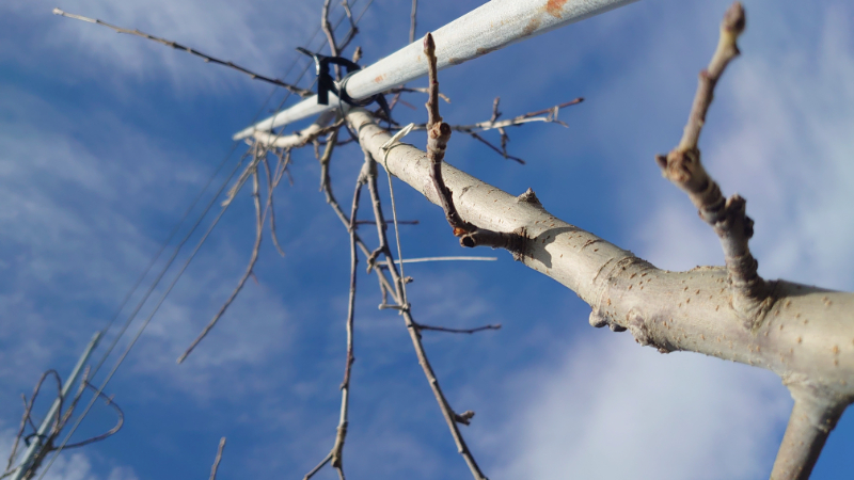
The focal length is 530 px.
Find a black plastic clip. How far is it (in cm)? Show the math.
Location: (341, 90)
Edges: (297, 50), (390, 117)
Size in the image = √((390 - 297)² + (117 - 50)²) = 115 px
Real size ≈ 12.3 cm
Distance = focal length · real size / size in the image = 530 · 12.3 / 115 = 56.7 cm
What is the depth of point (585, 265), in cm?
27.6
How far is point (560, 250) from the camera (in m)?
0.285
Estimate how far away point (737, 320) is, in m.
0.226
